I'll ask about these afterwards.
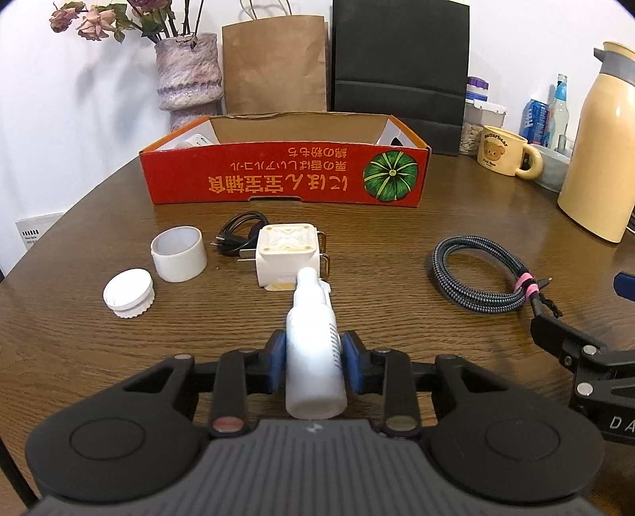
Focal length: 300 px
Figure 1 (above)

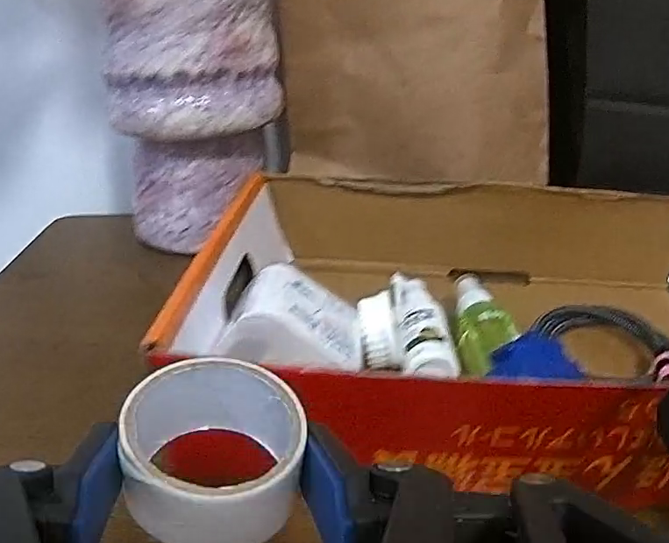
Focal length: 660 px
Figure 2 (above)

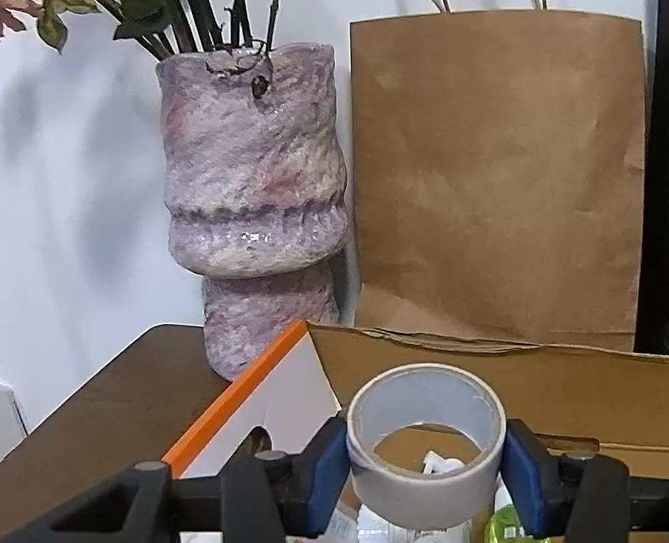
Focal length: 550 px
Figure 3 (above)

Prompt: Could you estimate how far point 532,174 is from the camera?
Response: 34.2 centimeters.

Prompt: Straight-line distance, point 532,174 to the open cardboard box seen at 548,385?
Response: 13.8 centimeters.

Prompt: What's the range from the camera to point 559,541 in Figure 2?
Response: 8.1 centimeters.

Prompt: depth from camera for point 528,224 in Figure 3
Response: 35.0 centimeters.

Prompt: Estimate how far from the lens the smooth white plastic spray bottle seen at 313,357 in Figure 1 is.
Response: 12.9 centimeters.

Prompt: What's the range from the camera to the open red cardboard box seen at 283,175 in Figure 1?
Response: 30.7 centimeters.

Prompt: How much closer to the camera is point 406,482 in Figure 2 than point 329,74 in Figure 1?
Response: 40.3 centimeters.

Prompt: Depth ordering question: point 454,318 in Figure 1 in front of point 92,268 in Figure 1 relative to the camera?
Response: Yep.

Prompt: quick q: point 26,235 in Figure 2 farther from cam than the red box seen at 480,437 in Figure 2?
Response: Yep.

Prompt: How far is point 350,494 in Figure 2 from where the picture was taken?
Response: 11.1 centimeters.

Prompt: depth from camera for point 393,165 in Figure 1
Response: 29.3 centimeters.

